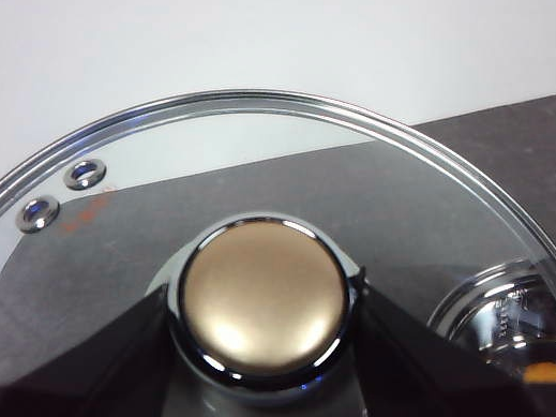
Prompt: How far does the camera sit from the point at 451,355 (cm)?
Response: Roughly 9.0 centimeters from the viewpoint.

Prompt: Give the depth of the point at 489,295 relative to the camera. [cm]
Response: Maybe 40.1 centimeters.

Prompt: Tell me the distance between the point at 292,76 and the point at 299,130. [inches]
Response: 3.4 inches

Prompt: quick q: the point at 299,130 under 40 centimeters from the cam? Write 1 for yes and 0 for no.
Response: 0

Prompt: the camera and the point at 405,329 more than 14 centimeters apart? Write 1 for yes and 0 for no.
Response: 0

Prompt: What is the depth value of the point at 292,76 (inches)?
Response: Approximately 30.2 inches.

